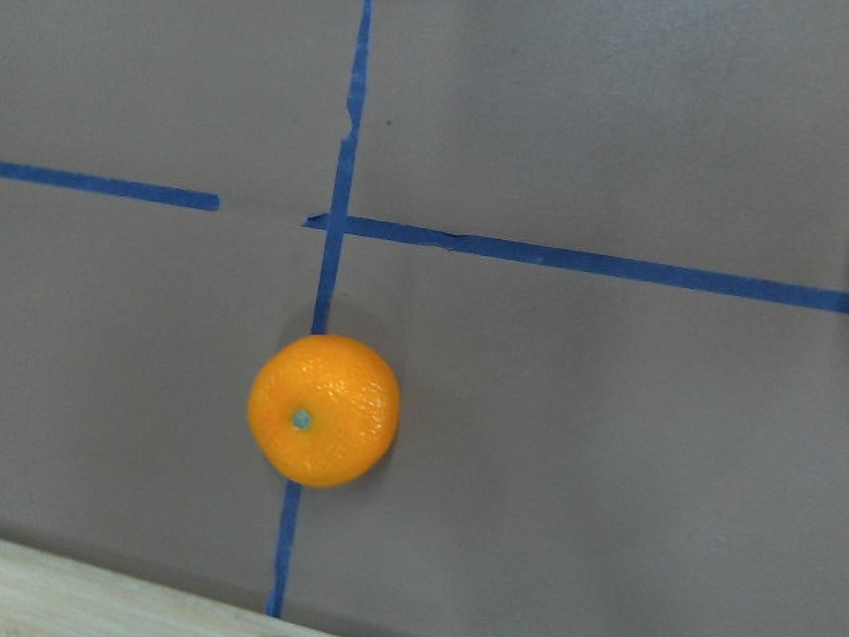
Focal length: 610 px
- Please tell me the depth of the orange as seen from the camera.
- 28.6 cm
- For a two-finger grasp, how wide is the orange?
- 7.3 cm
